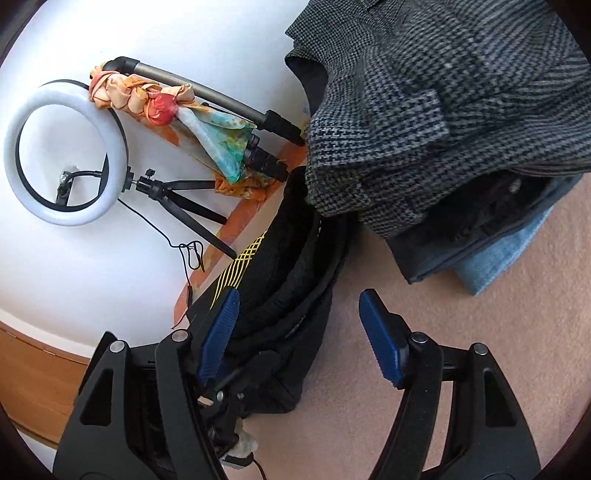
3D distance between the spot at <357, 151> and the tripod located at <161, 189>: 32.0 centimetres
closer to camera (the spot at <123, 137> vs the tripod located at <161, 189>): the spot at <123, 137>
sensor-to-spot at <250, 57> distance: 22.6 centimetres
the spot at <357, 151> observed depth: 6.8 centimetres
3D distance between the spot at <409, 148> and the spot at <422, 324>: 12.7 centimetres
the spot at <422, 324> depth estimate: 13.3 centimetres
